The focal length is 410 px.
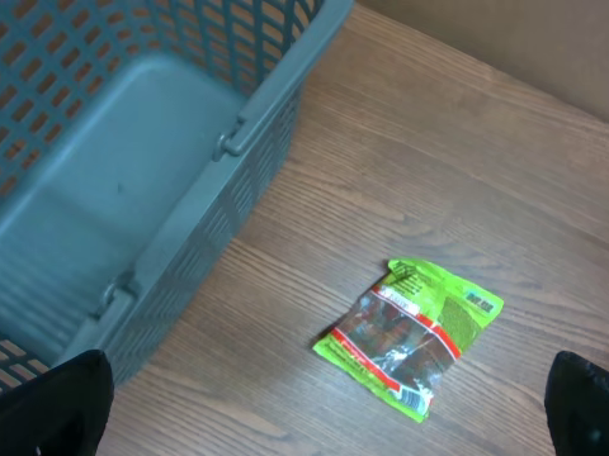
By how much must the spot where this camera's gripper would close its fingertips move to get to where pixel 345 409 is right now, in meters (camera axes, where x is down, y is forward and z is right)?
(0.169, 0.361, 0.043)

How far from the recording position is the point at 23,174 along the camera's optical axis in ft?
1.561

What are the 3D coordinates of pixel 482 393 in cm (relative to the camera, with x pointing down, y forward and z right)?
(19.0, 45.9, 20.4)

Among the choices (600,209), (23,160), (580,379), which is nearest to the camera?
(580,379)

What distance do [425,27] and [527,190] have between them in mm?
267

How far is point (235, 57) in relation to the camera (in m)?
0.447

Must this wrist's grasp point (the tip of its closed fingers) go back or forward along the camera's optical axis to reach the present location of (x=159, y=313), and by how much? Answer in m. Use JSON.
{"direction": "forward", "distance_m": 0.246}

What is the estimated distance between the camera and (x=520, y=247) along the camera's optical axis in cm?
49.9

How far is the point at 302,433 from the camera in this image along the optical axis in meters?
0.450

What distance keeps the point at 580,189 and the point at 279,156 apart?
0.394 m

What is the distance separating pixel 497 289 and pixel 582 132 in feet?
0.831

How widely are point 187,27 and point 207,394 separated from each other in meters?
0.405

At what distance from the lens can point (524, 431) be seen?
1.476 feet

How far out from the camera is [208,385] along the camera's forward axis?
18.19 inches

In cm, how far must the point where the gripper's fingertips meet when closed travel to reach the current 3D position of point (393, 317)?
37.0

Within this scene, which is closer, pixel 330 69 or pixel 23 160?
pixel 23 160

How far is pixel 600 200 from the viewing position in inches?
20.22

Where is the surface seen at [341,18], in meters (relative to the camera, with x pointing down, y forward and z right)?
(-0.124, 0.243, 0.022)

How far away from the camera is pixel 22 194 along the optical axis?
0.487 meters

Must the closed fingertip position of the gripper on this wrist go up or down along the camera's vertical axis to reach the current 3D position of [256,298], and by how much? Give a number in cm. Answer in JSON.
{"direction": "down", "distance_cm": 4.8}

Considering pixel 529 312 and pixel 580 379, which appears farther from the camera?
pixel 529 312

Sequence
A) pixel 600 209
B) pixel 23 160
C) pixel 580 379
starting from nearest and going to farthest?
pixel 580 379 → pixel 23 160 → pixel 600 209

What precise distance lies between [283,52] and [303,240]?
21.4 centimetres

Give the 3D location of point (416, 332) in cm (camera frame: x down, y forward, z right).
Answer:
(11.2, 43.6, 12.0)

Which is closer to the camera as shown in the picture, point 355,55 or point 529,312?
point 529,312

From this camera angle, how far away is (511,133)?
0.535 meters

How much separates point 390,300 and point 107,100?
0.421 metres
